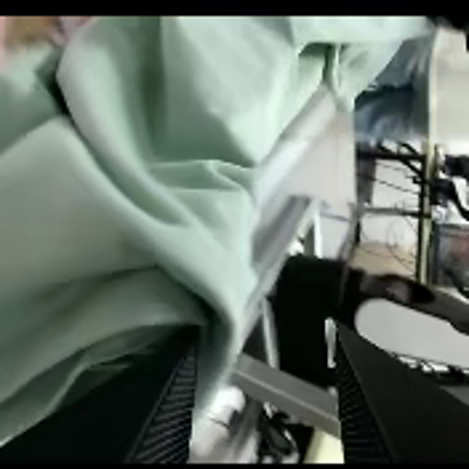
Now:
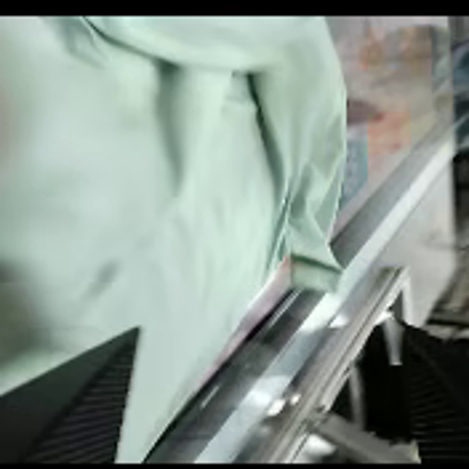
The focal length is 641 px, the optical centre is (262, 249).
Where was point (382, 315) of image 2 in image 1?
[295, 246]
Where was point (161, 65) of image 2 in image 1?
out of view
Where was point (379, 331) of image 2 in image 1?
[294, 262]
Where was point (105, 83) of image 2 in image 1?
out of view
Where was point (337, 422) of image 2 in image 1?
on the gripper
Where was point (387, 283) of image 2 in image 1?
[299, 212]
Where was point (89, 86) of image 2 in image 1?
out of view
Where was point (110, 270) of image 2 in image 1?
out of view
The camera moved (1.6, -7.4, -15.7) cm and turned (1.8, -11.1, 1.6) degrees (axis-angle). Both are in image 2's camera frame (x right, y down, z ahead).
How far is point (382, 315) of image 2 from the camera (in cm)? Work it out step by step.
In image 1: (295, 246)
Lens distortion: small
Without the rotation = (295, 246) rotated by (-1.8, 11.1, -1.6) degrees = (423, 264)
Parallax in y = 264 - 315 = -51 px
Pixels from centre = 264 - 249 = 15 px
Depth = (focal length * move down - pixels from centre * move ahead) / parallax = (641 * (-7.4) - 15 * (-15.7)) / (-51) = (-4743.4 - (-235.5)) / (-51) = -4507.9 / (-51) = 88.4 cm
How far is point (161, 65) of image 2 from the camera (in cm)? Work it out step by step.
In image 1: out of view, so can't triangulate
Depth by eye ~ 39.3 cm
